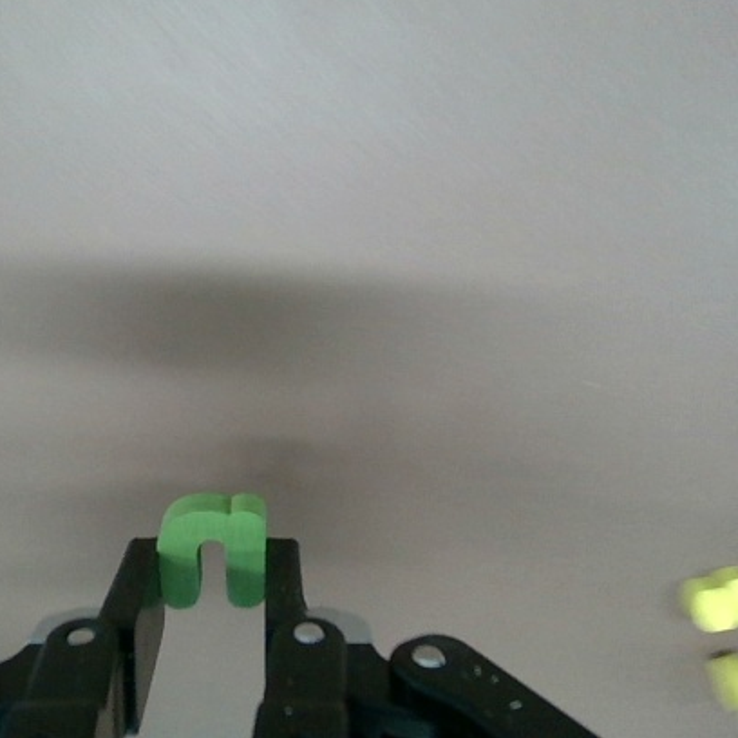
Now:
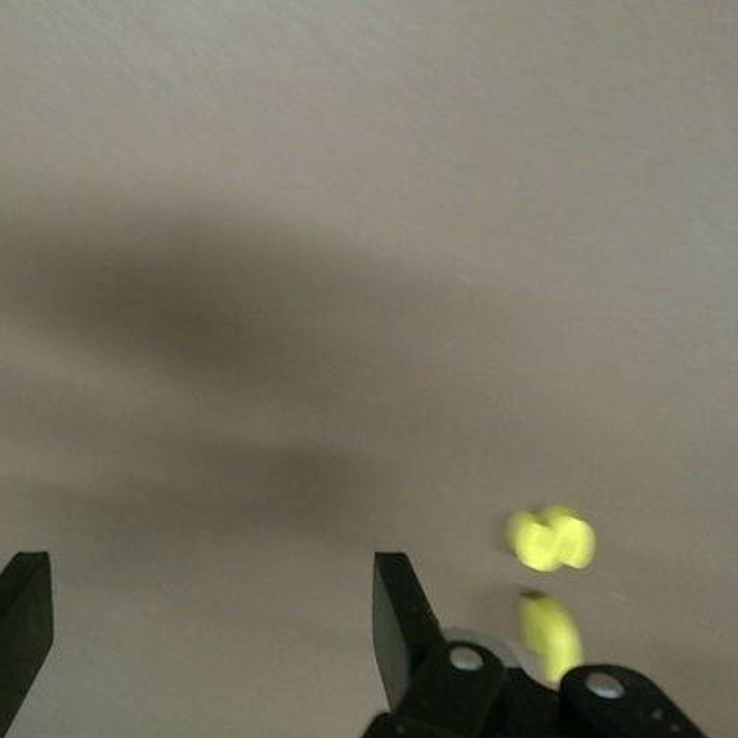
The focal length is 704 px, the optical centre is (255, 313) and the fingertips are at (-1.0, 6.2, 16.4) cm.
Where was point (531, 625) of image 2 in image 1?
[723, 683]
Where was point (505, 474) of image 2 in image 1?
[669, 545]
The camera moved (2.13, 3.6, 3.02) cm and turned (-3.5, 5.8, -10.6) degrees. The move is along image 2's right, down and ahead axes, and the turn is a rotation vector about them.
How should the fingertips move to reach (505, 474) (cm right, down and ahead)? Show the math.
Match in image 1: (669, 545)
Lens distortion: small
With the camera's turn undone = (669, 545) rotated by (3.5, -5.8, 10.6) degrees = (530, 549)
Shift in y = 549 - 474 = 75 px
Pixels from centre = 549 - 313 = 236 px
Depth = (focal length × move down - pixels from centre × move ahead) / shift = (704 × 3.6 - 236 × 3.02) / 75 = (2534.4 - 712.72) / 75 = 1821.68 / 75 = 24.3 cm
Right of the camera = (x - centre x) × depth / focal length = (505 - 255) × 24.3 / 704 = 8.6 cm
Down from the camera = (y - centre y) × depth / focal length = (474 - 313) × 24.3 / 704 = 5.6 cm
From the fingertips = (right, down, depth) - fingertips = (8.6, 5.6, 24.3) - (-1.0, 6.2, 16.4) = (9.6, -0.6, 7.9) cm
Is that point where the fingertips would close? no
